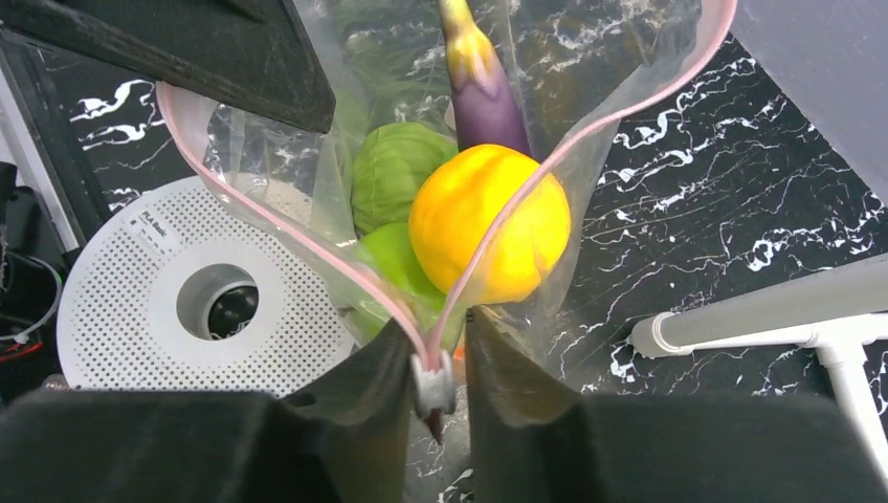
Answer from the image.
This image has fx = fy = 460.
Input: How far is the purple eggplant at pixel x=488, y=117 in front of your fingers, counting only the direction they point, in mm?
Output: Estimated 111 mm.
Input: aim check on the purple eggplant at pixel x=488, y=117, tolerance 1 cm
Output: No
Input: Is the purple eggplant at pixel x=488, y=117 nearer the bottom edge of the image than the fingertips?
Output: No.
